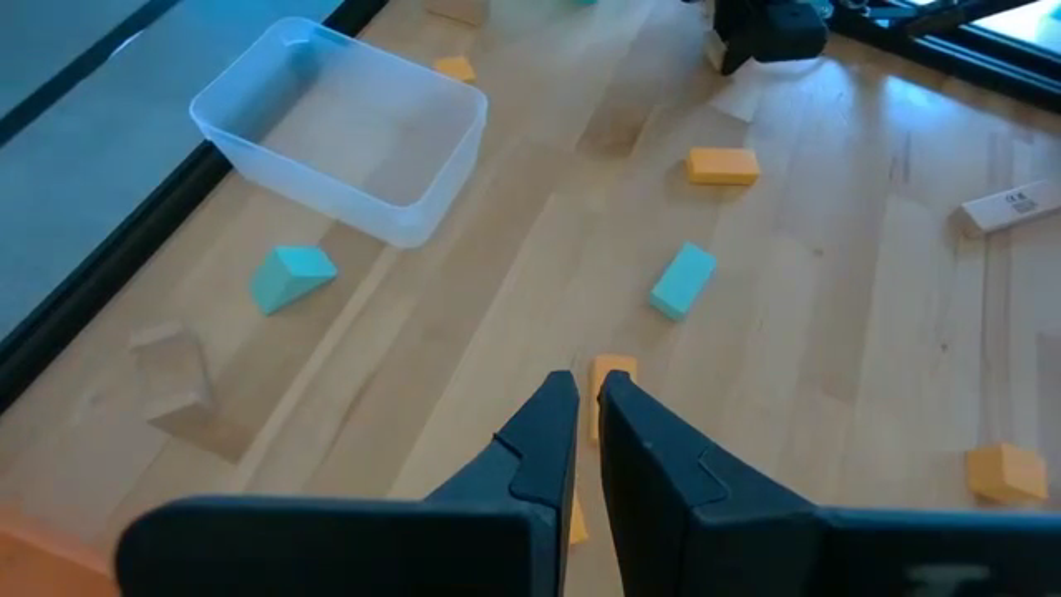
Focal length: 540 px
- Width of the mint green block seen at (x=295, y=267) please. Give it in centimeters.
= 3.8
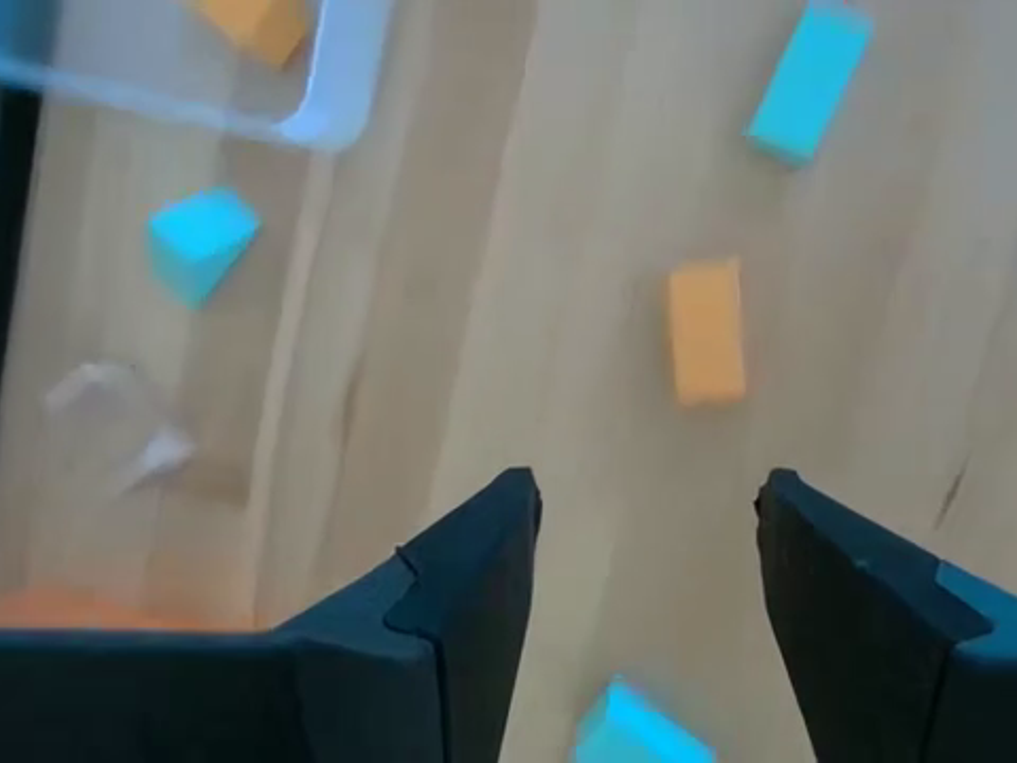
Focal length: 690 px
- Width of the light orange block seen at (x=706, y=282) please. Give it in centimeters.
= 3.1
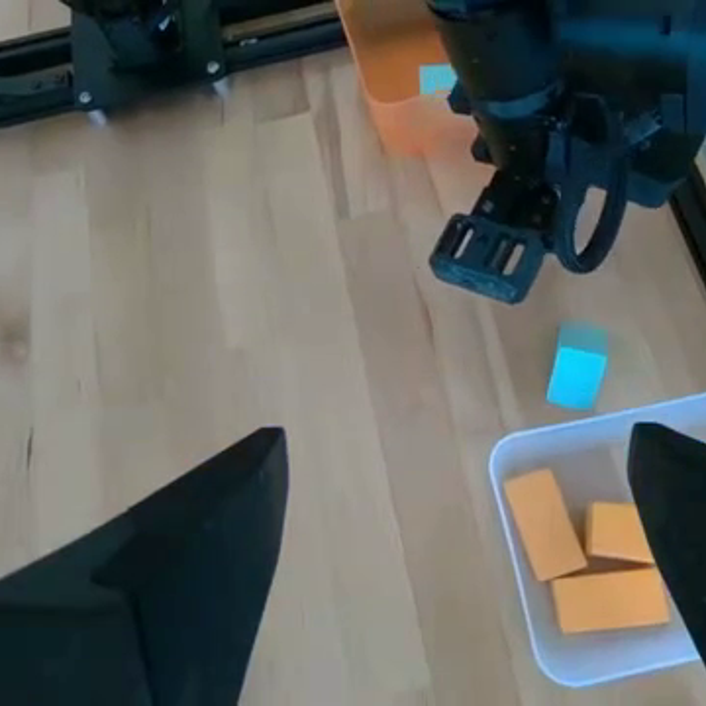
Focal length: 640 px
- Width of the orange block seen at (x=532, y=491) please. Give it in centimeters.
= 2.9
